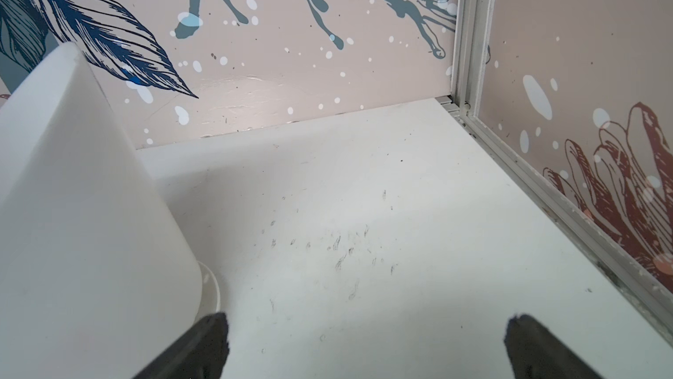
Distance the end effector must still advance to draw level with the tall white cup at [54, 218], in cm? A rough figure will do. 4 cm
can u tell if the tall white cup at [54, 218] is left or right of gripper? left
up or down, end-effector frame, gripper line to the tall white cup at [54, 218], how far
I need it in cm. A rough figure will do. 1 cm up
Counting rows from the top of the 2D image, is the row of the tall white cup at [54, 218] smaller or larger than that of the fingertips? smaller
